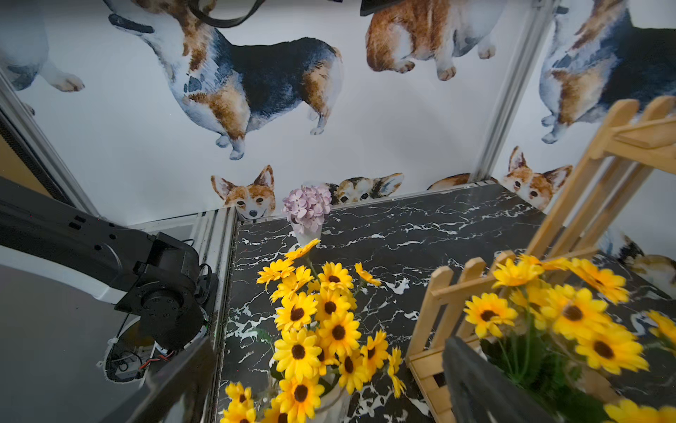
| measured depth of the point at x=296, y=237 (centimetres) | 50.7 |
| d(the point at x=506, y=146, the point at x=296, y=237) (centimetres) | 62.1 |
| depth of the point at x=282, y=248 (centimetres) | 48.2 |
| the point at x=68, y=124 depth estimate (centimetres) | 45.2 |
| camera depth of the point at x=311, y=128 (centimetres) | 54.8 |
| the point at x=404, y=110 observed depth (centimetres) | 55.9 |
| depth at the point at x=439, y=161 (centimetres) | 66.5 |
